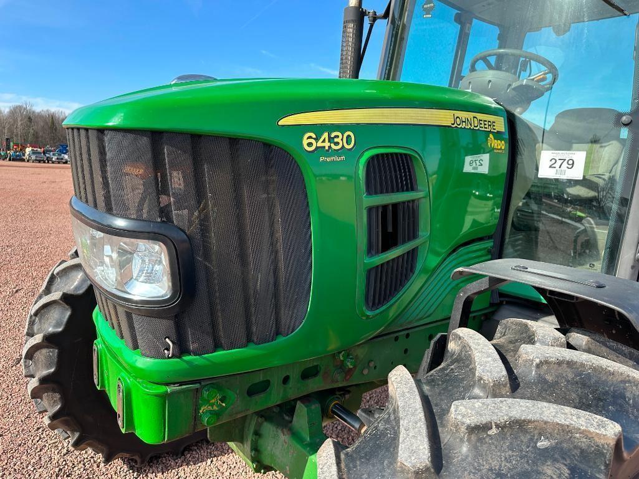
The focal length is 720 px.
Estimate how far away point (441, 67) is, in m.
3.662
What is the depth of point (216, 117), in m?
2.248
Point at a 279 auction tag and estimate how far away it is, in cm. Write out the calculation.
Pixel: (562, 165)
Endpoints: (539, 165), (585, 163)
Apparent span = sqrt((585 - 539)^2 + (165 - 163)^2) = 46 px
Physical span ≈ 19.6 cm
Distance = focal length * physical span / apparent span = 720 * 19.6 / 46 = 306.8 cm
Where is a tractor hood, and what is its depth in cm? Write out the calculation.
Pixel: (259, 104)
Endpoints: (68, 118), (492, 101)
Apparent span = sqrt((492 - 68)^2 + (118 - 101)^2) = 424 px
Physical span ≈ 138.2 cm
Distance = focal length * physical span / apparent span = 720 * 138.2 / 424 = 234.7 cm
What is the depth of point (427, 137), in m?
2.729
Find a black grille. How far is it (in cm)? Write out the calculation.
Pixel: (217, 226)
Endpoints: (118, 130), (294, 329)
Apparent span = sqrt((294 - 118)^2 + (329 - 130)^2) = 266 px
Physical span ≈ 87.7 cm
Distance = focal length * physical span / apparent span = 720 * 87.7 / 266 = 237.4 cm
